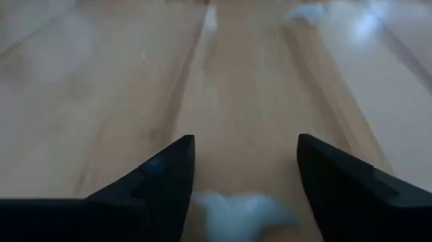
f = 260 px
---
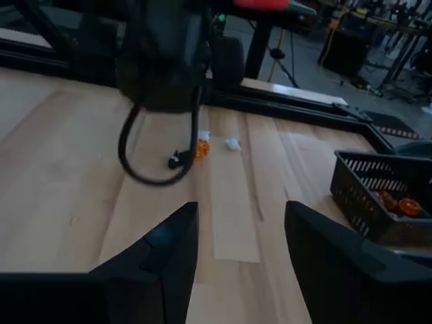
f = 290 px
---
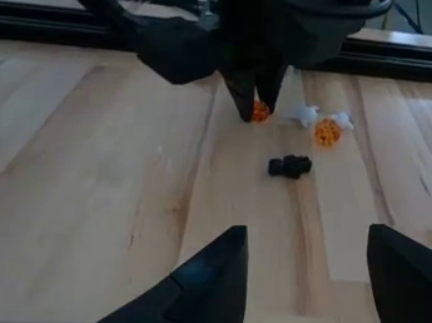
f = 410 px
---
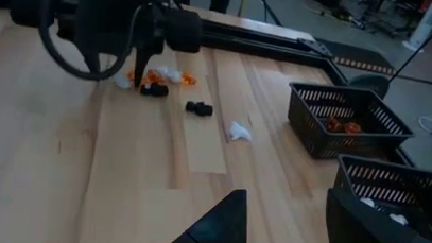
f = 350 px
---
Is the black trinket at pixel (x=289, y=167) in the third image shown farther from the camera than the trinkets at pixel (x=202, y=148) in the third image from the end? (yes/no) No.
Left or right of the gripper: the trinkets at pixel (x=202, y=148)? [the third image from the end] left
